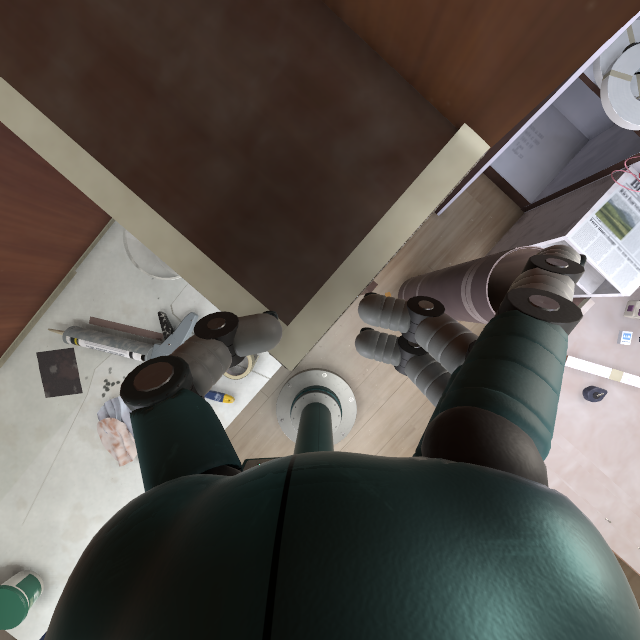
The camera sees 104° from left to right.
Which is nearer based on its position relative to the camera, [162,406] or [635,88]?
[162,406]

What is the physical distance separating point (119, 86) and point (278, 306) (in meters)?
0.190

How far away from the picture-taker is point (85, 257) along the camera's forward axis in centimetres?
72.7

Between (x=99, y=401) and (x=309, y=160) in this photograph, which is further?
(x=99, y=401)

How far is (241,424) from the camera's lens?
60.73 inches

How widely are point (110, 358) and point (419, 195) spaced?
91.9cm

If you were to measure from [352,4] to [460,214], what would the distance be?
1.563 m

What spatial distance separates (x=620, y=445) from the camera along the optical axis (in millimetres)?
1170

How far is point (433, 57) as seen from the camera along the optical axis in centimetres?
15.1

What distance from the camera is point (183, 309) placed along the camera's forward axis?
735mm

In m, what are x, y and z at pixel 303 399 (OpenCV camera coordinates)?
(-0.091, 0.438, 1.385)

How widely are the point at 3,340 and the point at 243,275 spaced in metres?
1.000

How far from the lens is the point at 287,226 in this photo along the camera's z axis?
182 millimetres

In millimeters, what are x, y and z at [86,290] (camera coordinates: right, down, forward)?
(-682, -86, 734)

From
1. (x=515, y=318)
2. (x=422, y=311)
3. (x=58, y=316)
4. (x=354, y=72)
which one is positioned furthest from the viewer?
(x=58, y=316)

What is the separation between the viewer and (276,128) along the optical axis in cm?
17.7

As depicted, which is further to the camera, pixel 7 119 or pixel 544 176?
pixel 544 176

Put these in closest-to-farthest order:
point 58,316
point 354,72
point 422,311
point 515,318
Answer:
point 515,318 → point 422,311 → point 354,72 → point 58,316

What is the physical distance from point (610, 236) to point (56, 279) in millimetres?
1886

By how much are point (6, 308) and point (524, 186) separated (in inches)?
85.47

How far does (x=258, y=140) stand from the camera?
178mm

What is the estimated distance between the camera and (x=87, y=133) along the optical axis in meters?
0.179

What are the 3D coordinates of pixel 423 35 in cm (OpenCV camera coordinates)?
(6.0, -16.5, 14.5)
